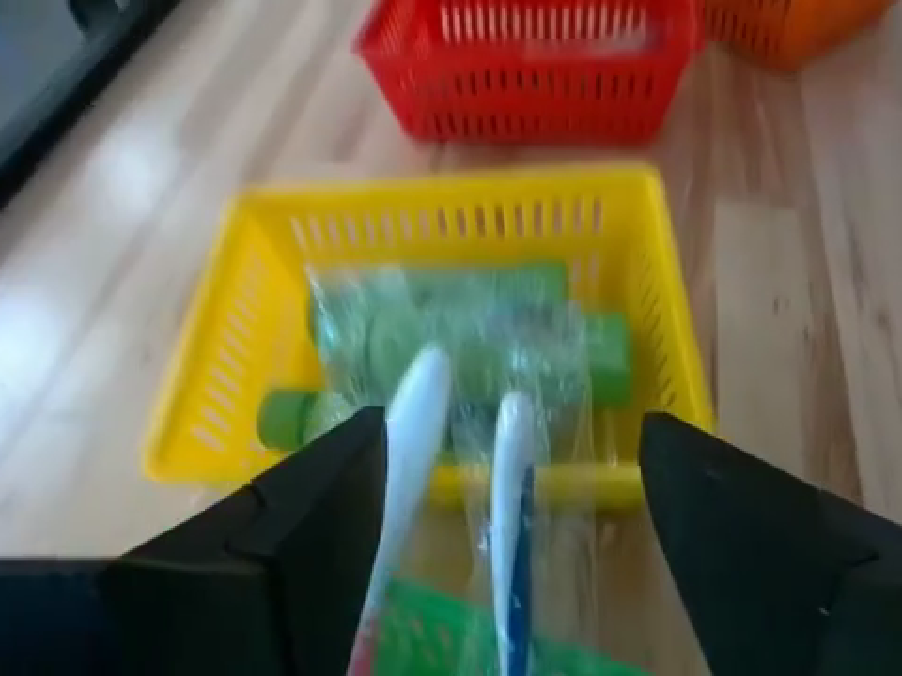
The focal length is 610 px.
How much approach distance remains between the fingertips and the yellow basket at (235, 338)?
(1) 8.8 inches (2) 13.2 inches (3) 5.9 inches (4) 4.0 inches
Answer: 4
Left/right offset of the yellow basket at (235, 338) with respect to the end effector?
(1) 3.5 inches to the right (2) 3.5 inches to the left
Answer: 2
